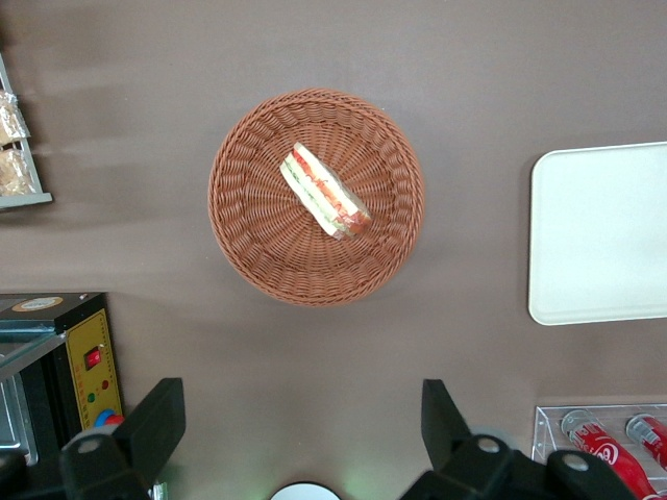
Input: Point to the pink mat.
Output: can't see any pink mat
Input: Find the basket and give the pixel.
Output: 250,244
